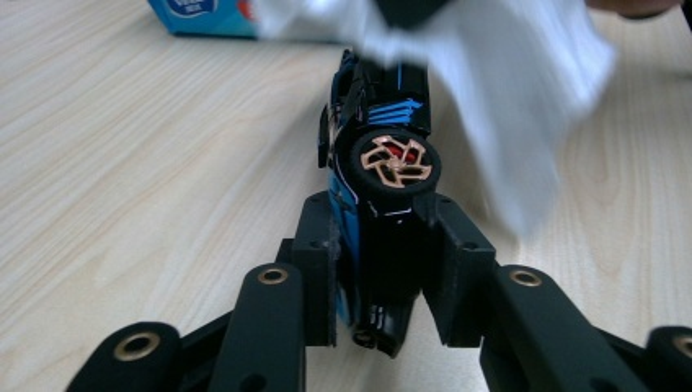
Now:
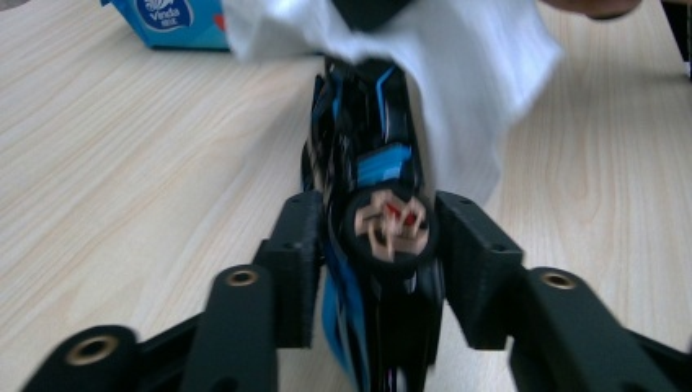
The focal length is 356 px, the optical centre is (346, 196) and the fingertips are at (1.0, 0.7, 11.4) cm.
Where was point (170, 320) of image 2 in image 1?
[195, 287]
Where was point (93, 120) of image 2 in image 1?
[119, 99]
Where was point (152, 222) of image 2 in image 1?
[176, 195]
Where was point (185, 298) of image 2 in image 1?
[209, 266]
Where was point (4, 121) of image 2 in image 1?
[32, 99]
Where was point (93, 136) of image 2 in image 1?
[119, 114]
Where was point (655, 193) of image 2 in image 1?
[676, 179]
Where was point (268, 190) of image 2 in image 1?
[290, 167]
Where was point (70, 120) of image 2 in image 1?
[97, 98]
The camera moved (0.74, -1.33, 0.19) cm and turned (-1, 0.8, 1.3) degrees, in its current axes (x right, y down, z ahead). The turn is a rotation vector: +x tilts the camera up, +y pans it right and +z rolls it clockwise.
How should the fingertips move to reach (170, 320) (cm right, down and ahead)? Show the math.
Match in image 1: (195, 287)
Lens distortion: small
With the camera's turn undone = (195, 287) rotated by (1, -0.8, -1.3) degrees = (192, 284)
Disparity in y = 284 − 320 = -36 px
Pixels from centre = 284 − 196 = 88 px
Depth = (focal length × move down − pixels from centre × move ahead) ÷ disparity = (356 × (-1.33) − 88 × 0.19) ÷ (-36) = (-473.48 − 16.72) ÷ (-36) = -490.2 ÷ (-36) = 13.6 cm
Right of the camera = (x − centre x) × depth ÷ focal length = (170 − 346) × 13.6 ÷ 356 = -6.7 cm
Down from the camera = (y − centre y) × depth ÷ focal length = (320 − 196) × 13.6 ÷ 356 = 4.7 cm
From the fingertips = (right, down, depth) − fingertips = (-6.7, 4.7, 13.6) − (1.0, 0.7, 11.4) = (-7.7, 4.0, 2.2) cm
Between the fingers? no
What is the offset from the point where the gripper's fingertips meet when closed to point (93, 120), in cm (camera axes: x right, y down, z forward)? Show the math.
Match in image 1: (119, 99)
Lens distortion: small
With the camera's turn undone = (119, 99) rotated by (1, -0.8, -1.3) degrees = (109, 97)
Disparity in y = 97 − 120 = -23 px
Pixels from centre = 97 − 196 = -99 px
Depth = (focal length × move down − pixels from centre × move ahead) ÷ disparity = (356 × (-1.33) − (-99) × 0.19) ÷ (-23) = (-473.48 − (-18.81)) ÷ (-23) = -454.67 ÷ (-23) = 19.8 cm
Right of the camera = (x − centre x) × depth ÷ focal length = (93 − 346) × 19.8 ÷ 356 = -14.1 cm
Down from the camera = (y − centre y) × depth ÷ focal length = (120 − 196) × 19.8 ÷ 356 = -4.2 cm
From the fingertips = (right, down, depth) − fingertips = (-14.1, -4.2, 19.8) − (1.0, 0.7, 11.4) = (-15.1, -4.9, 8.4) cm
Between the fingers? no
